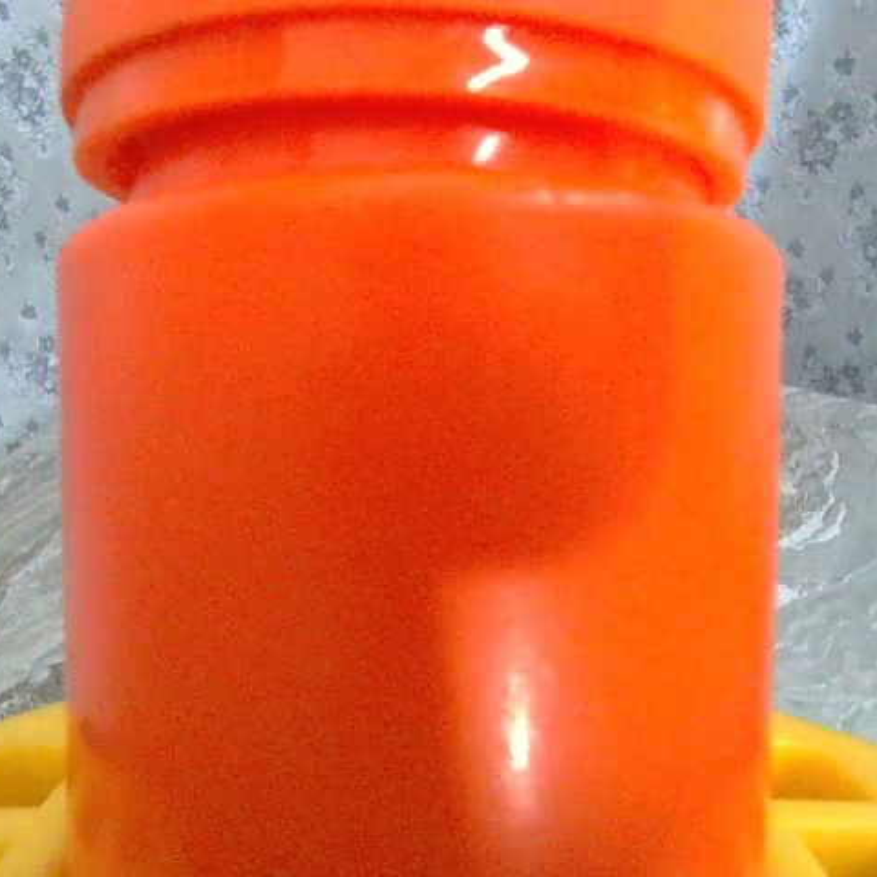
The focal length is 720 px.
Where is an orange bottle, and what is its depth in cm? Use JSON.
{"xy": [412, 512], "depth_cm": 4.2}
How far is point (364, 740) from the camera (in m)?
0.043
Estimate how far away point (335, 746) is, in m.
0.043
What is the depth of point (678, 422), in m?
0.045
